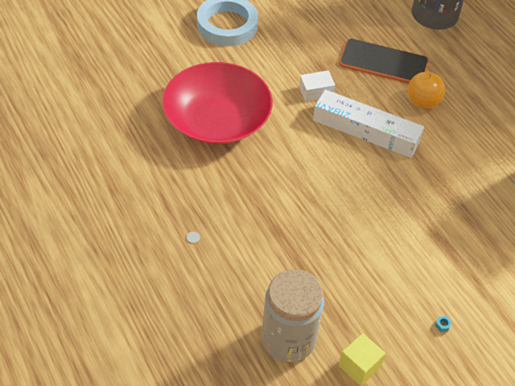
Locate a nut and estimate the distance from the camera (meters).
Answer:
(443, 320), 1.241 meters

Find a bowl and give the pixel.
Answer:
(217, 102)

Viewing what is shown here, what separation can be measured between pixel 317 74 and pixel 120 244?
45.3 centimetres

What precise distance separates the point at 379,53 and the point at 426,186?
0.968ft

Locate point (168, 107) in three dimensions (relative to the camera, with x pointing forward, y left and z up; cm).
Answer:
(142.9, 14.3, 13.8)

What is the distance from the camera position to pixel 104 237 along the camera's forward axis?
1306 mm

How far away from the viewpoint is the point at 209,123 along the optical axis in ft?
4.752

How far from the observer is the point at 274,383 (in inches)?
46.28

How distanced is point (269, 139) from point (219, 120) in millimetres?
89

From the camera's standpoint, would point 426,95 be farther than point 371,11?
No

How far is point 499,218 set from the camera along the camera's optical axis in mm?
1361

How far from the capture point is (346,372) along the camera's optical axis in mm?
1188

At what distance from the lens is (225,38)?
1553 millimetres

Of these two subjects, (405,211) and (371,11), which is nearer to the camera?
(405,211)

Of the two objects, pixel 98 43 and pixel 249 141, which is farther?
pixel 98 43

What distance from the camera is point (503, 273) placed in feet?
4.262

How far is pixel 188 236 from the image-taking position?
4.303 feet

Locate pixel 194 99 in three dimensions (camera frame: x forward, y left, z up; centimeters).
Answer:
(147.6, 10.5, 15.6)

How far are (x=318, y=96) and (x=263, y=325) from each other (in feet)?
1.558
